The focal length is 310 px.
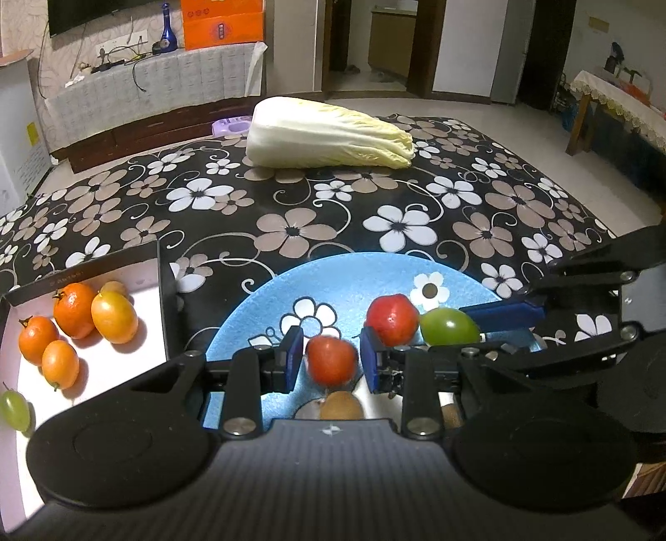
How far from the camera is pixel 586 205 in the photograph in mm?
1369

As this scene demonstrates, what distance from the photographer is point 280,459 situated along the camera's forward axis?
0.05m

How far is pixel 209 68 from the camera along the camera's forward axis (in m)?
1.26

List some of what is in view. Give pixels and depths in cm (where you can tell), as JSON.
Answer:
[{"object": "white box", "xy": [125, 375]}, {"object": "blue plate", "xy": [258, 308], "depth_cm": 18.4}, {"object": "red tomato", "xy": [332, 360], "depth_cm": 14.4}]

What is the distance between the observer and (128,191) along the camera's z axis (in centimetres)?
32.8

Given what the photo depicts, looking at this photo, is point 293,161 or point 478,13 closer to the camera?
point 293,161

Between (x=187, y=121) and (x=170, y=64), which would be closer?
(x=170, y=64)

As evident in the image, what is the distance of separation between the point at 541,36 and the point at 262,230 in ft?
13.47

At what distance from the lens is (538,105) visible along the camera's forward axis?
9.771 feet

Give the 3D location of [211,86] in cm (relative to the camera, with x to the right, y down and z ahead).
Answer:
(-62.7, -90.3, 133.7)

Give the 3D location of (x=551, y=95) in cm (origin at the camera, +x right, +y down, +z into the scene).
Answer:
(282.5, -214.7, 284.3)

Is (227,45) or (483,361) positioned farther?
(227,45)

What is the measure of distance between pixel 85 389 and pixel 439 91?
2926 millimetres

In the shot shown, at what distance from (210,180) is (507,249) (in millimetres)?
342

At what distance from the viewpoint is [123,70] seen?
104.7cm

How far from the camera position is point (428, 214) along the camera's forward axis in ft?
1.04

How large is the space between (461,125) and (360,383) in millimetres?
569

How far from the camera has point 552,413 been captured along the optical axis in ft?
0.17
